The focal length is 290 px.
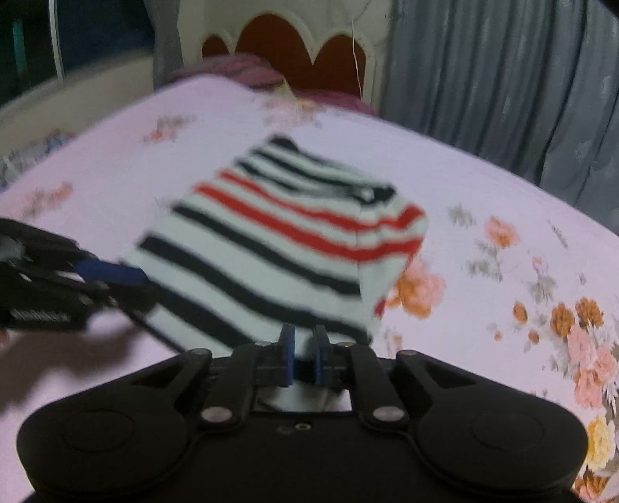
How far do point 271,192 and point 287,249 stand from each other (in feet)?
0.247

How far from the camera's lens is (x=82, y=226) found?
288 millimetres

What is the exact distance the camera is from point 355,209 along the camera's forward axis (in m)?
0.257

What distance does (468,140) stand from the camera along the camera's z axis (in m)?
1.307

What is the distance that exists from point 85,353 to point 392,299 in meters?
0.272

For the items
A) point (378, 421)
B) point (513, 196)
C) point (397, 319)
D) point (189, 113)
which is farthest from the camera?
point (189, 113)

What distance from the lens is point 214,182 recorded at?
268mm

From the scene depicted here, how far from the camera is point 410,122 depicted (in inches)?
56.22

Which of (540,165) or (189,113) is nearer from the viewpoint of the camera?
(189,113)

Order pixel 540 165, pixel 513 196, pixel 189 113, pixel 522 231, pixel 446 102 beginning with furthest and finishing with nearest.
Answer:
1. pixel 446 102
2. pixel 540 165
3. pixel 189 113
4. pixel 513 196
5. pixel 522 231

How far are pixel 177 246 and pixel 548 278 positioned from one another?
1.334 feet

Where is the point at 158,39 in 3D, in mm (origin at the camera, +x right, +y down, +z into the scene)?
(-1061, -1529, 1440)

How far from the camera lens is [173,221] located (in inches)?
8.88

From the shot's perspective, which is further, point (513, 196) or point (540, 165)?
point (540, 165)

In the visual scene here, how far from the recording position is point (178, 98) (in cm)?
57.6

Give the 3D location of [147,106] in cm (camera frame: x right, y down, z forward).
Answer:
(-38.4, -35.1, 55.1)

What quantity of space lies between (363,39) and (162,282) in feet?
5.538

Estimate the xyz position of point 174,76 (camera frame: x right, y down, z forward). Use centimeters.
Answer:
(-79.4, -104.6, 135.0)

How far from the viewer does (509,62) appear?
928 millimetres

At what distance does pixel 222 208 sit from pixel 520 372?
0.993 feet

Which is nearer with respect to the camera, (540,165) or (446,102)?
(540,165)

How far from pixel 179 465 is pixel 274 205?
0.231 meters

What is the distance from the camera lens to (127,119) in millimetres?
509
